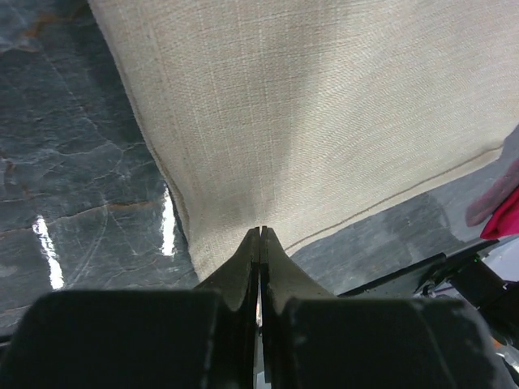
The separation between the fingertips and the red cloth at (503, 223) measures 42.3 cm.
